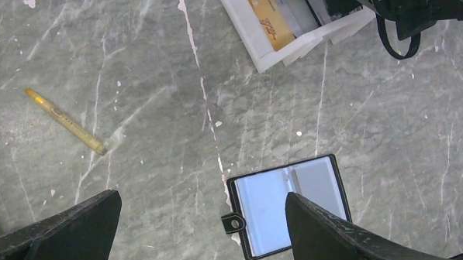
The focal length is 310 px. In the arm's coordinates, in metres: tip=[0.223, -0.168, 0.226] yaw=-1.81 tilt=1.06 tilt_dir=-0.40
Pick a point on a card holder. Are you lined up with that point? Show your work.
Card holder: pixel (258, 193)
Spot straight below the gripper: (169, 208)
Offset right in the picture ≈ 0.109 m
Offset up in the picture ≈ 0.019 m
Picture right, in the arm's axes = (cos(yaw), sin(yaw)) = (cos(-1.81), sin(-1.81)) = (-0.237, -0.972)
Picture up, in the arm's axes = (-sin(yaw), cos(yaw)) = (0.972, -0.237)
Move = offset right × picture right + offset up × picture up = 0.109 × (-0.237, -0.972) + 0.019 × (0.972, -0.237) = (-0.007, -0.110) m
Target = tip + move = (0.223, -0.168) + (-0.007, -0.110) = (0.216, -0.278) m
Length of the move = √((-0.007)² + (-0.110)²) = 0.110 m
Lined up (within 0.02 m)? 0.110 ≥ 0.02, so no
